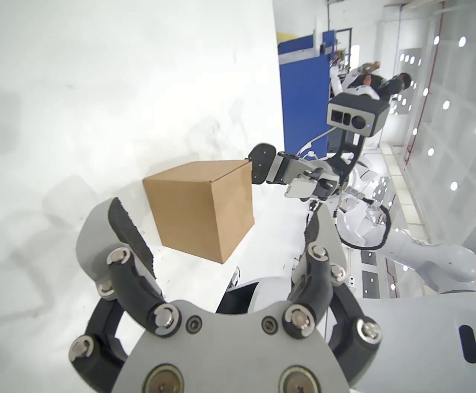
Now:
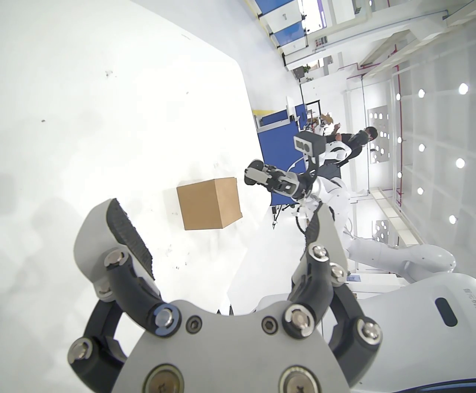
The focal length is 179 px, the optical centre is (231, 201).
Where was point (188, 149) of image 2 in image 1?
[165, 104]
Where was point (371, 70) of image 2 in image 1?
[413, 1]
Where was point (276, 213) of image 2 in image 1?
hidden
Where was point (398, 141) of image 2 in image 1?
[423, 93]
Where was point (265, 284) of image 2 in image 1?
[259, 232]
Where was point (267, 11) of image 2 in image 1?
out of view
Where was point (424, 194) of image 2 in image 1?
[433, 156]
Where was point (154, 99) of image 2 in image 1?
out of view
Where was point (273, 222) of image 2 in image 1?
hidden
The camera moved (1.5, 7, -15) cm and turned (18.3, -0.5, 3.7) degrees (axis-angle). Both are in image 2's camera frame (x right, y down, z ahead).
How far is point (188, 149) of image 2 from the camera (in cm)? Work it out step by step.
In image 1: (165, 104)
Lens distortion: small
With the camera's turn undone = (165, 104) rotated by (-18.3, 0.5, -3.7) degrees = (170, 173)
Shift in y = 173 - 149 = 24 px
Pixels from centre = 173 - 201 = -28 px
Depth = (focal length × move down - pixels from centre × move ahead) / shift = (179 × 7 - (-28) × (-15)) / 24 = (1253 - 420) / 24 = 833 / 24 = 34.7 cm
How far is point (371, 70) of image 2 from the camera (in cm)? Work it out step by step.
In image 1: (413, 1)
Lens distortion: too large to triangulate
Depth by eye ≈ 570.1 cm
